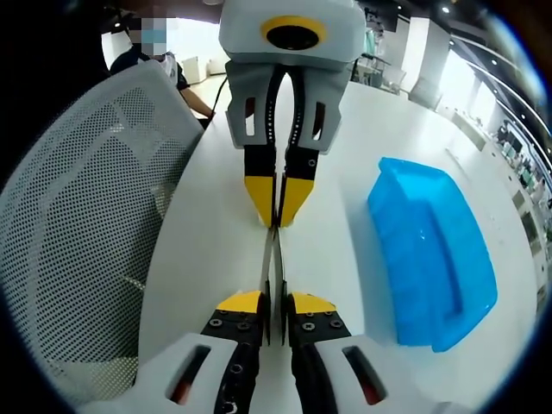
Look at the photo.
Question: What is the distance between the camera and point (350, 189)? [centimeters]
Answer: 19.0 cm.

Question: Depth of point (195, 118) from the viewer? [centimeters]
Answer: 24.4 cm.

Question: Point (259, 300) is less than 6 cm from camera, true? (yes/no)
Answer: No.

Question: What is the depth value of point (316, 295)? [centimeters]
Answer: 12.4 cm.

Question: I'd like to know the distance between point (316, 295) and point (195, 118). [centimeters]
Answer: 29.2 cm.

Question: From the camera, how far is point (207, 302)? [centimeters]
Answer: 11.6 cm.

